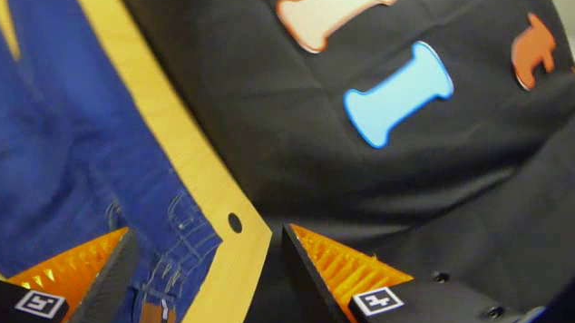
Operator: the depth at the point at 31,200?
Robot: 22.9 cm
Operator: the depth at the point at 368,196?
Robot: 79.9 cm
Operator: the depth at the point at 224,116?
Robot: 69.2 cm
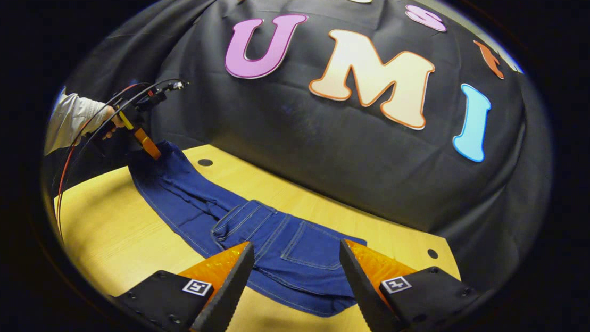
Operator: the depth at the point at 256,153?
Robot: 59.4 cm
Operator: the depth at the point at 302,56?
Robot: 41.5 cm
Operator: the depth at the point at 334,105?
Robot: 44.2 cm
